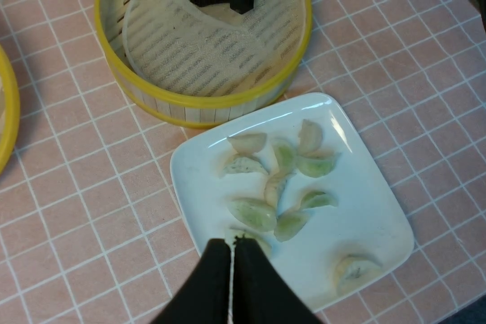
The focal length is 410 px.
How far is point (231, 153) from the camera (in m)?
0.498
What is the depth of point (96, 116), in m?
0.508
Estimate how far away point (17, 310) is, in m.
0.434
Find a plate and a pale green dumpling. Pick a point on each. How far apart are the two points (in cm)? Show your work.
Plate: at (361, 227), depth ≈ 48.1 cm
Pale green dumpling: at (253, 213), depth ≈ 46.7 cm
Difference in the image plane ≈ 13.0 cm
Depth difference = 48.1 − 46.7 = 1.4 cm
Total distance = √(difference in the image plane² + depth difference²) = √(13.0² + 1.4²) = 13.1 cm
